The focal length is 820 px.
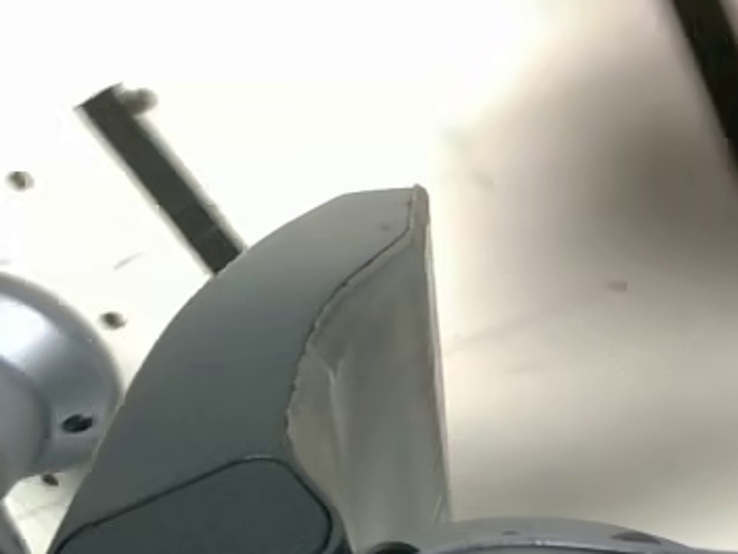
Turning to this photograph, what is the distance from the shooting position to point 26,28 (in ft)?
0.919

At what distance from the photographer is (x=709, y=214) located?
0.274m

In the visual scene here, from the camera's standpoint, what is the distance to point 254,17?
0.868 feet

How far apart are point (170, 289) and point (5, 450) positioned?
3.44 inches

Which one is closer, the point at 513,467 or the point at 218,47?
the point at 218,47

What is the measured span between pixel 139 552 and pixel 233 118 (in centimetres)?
23.1

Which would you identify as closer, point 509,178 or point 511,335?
point 509,178

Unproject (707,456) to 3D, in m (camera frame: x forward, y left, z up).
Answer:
(0.329, -0.140, -0.075)

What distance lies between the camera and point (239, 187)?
299 mm

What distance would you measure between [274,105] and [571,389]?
159mm

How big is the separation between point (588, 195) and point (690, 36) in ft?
0.201

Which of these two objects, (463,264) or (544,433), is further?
(544,433)

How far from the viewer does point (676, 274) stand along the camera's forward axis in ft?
0.945

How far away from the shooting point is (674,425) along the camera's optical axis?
1.062 feet

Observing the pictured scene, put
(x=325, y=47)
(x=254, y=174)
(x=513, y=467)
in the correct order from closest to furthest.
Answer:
(x=325, y=47)
(x=254, y=174)
(x=513, y=467)

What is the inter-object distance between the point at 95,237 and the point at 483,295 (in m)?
0.151

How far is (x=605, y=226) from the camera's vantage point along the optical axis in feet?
0.928

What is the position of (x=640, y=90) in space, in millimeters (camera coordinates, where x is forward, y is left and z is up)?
(256, -87, 60)

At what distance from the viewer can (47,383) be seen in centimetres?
34.0

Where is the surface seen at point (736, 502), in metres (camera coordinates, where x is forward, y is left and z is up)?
(0.340, -0.158, -0.097)

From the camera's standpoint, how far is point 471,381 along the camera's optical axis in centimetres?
32.9

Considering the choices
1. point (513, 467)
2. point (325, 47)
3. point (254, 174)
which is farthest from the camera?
point (513, 467)

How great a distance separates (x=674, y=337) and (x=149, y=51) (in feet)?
0.703
